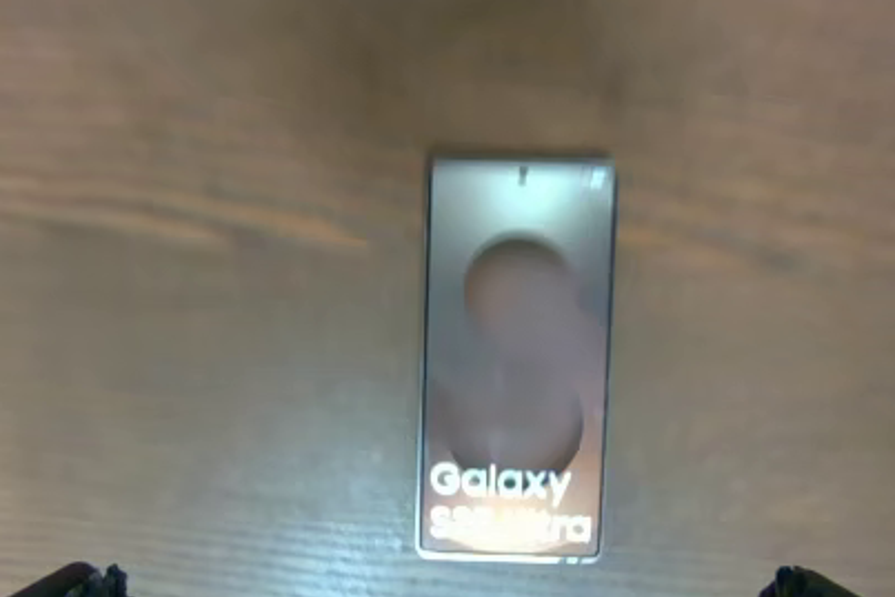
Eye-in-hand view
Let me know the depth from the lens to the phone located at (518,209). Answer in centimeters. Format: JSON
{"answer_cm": 29.9}

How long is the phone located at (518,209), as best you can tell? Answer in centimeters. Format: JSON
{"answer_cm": 16.7}

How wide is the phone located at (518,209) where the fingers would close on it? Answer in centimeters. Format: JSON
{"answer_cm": 7.7}

